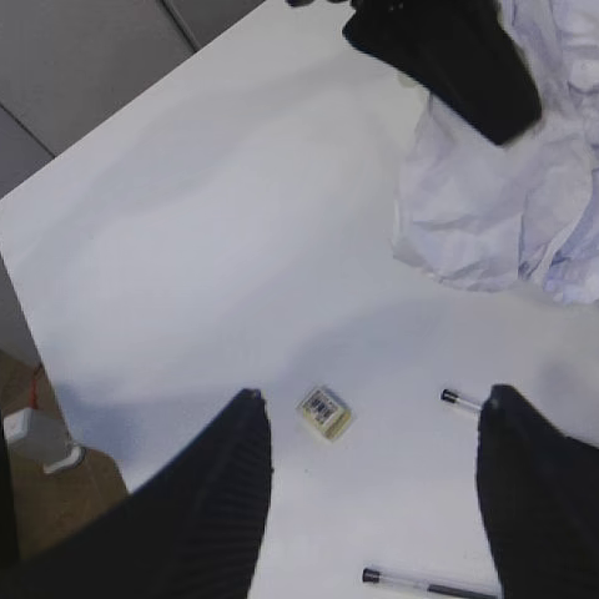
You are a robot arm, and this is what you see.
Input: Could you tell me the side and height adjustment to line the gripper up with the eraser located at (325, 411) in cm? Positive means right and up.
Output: (-2.7, -19.2)
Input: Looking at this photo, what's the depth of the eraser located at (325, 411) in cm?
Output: 43.2
